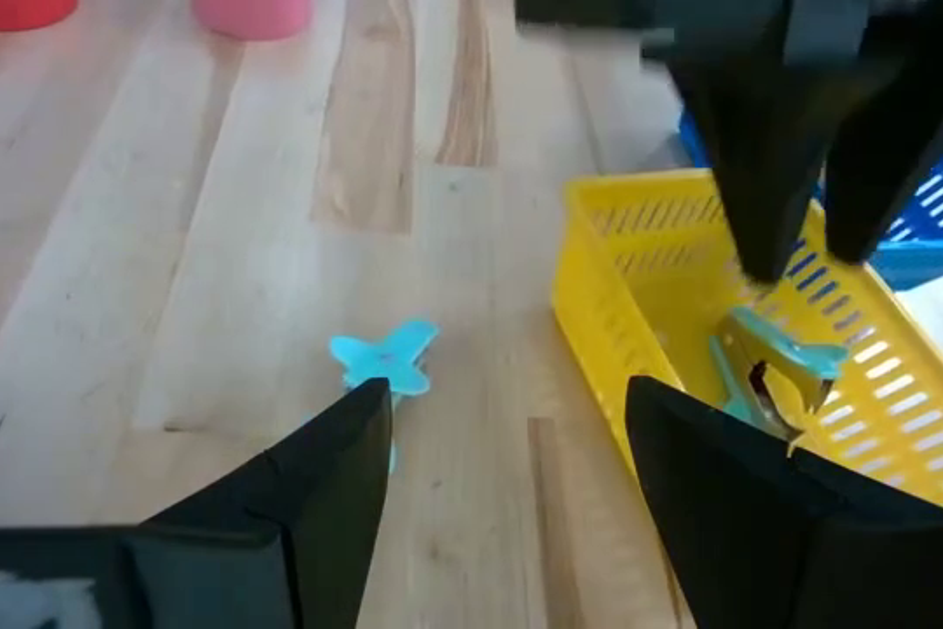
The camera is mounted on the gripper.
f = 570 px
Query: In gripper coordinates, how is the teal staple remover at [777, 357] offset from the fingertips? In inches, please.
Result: 4.1 inches to the right, 1.4 inches down, 3.8 inches forward
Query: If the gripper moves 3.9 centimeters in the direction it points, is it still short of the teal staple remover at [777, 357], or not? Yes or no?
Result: yes
